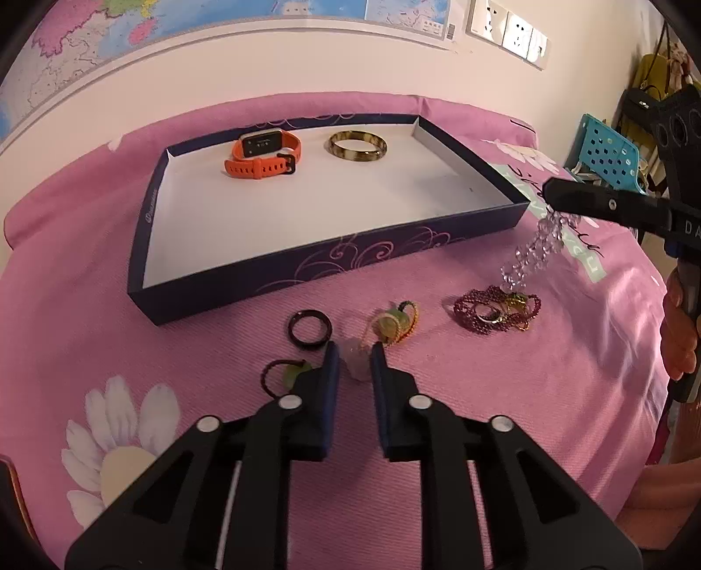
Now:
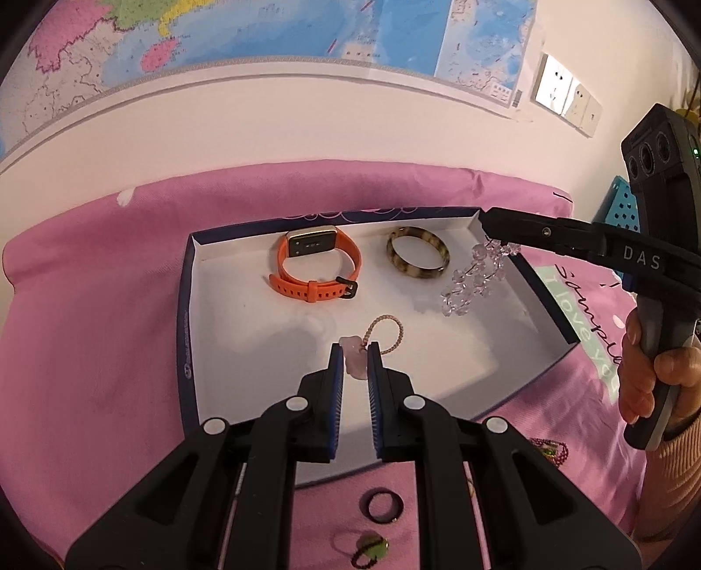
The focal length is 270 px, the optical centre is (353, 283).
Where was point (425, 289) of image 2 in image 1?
[362, 168]
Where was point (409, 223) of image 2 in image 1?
[350, 128]
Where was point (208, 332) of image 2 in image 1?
[173, 208]
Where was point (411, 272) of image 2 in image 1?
[348, 156]
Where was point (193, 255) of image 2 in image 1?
[167, 163]
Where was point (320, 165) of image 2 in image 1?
[274, 97]
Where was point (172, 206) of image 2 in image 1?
[153, 143]
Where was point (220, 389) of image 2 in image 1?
[175, 240]
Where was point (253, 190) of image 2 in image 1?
[219, 122]
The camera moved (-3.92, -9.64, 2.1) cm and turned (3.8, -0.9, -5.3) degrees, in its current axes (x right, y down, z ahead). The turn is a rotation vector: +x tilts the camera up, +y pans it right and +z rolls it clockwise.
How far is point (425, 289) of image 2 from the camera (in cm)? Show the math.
Same point in image 1: (362, 168)
Lens distortion: too large to triangulate
Depth ≈ 22.2 cm
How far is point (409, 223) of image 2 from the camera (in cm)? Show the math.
Same point in image 1: (350, 128)
Lens distortion: too large to triangulate
Depth ≈ 25.9 cm
